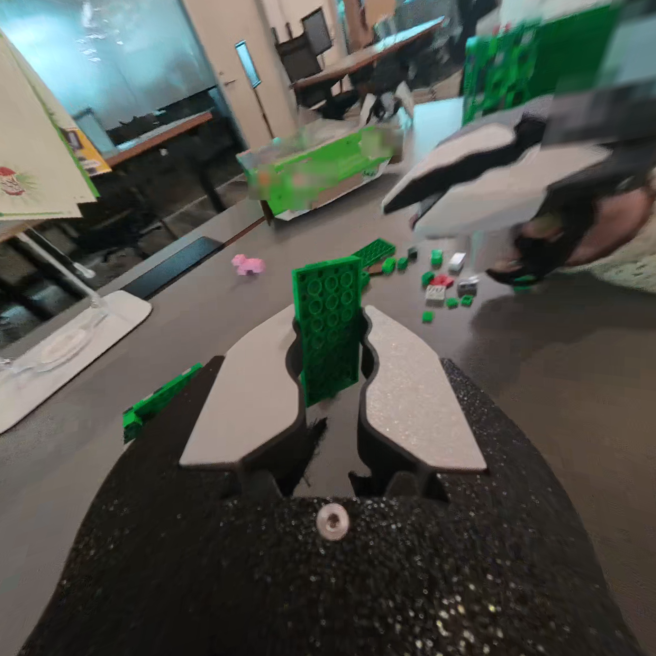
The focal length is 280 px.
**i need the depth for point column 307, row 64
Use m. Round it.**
2.8

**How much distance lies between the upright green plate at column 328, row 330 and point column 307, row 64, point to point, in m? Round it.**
3.8

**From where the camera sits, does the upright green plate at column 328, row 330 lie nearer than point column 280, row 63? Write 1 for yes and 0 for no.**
1

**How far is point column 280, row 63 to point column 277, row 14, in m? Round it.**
0.4

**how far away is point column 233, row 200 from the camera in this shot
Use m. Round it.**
3.1

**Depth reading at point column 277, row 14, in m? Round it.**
3.4

